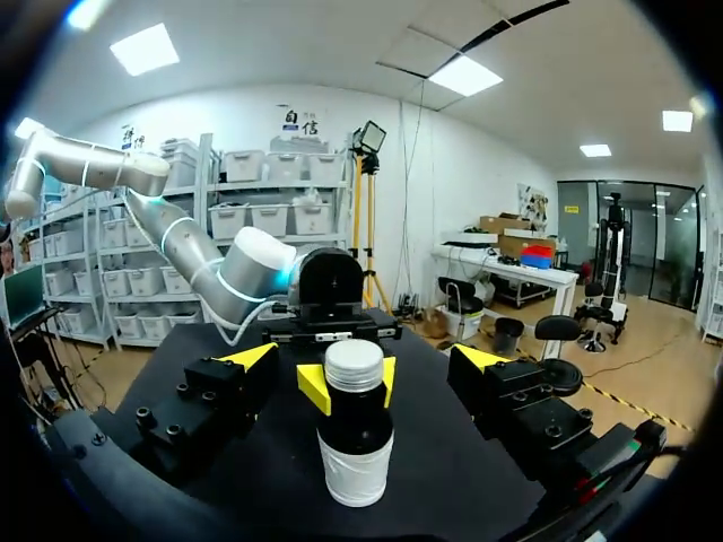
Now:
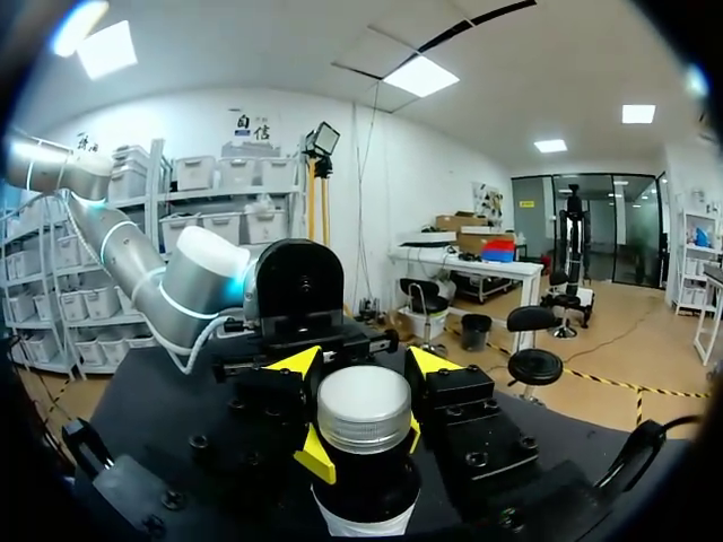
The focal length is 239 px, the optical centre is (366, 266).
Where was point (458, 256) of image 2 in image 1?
[497, 259]
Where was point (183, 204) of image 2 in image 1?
[232, 194]
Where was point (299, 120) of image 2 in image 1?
[347, 116]
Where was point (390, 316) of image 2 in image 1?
[427, 313]
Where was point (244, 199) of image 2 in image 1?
[292, 191]
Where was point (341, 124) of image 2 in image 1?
[388, 121]
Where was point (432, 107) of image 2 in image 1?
[477, 107]
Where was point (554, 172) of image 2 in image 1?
[599, 177]
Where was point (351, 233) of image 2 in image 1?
[396, 228]
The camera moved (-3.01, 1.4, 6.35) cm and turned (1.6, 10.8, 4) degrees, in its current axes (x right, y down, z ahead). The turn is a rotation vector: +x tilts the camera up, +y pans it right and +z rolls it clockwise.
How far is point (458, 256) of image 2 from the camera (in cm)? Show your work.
In image 1: (497, 259)
Lens distortion: too large to triangulate
Estimated depth: about 199.3 cm
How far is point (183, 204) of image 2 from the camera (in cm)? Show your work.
In image 1: (232, 194)
Lens distortion: too large to triangulate
Estimated depth: about 150.8 cm
